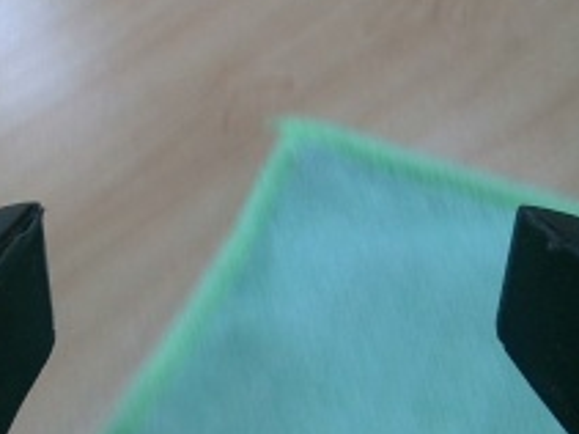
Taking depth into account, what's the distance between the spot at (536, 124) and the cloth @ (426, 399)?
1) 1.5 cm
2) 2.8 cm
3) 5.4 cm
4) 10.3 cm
4
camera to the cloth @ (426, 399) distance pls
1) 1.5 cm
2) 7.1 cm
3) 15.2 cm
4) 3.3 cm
3
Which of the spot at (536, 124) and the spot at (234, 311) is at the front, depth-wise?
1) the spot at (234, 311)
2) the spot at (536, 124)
1
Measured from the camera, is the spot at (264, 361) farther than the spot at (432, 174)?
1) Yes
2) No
2
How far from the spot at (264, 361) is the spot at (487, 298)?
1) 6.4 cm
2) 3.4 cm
1
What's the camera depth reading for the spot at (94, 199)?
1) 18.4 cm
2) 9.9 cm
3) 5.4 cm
1
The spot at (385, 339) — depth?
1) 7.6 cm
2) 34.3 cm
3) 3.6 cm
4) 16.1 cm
4
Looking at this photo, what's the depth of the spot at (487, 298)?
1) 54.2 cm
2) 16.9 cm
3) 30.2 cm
2
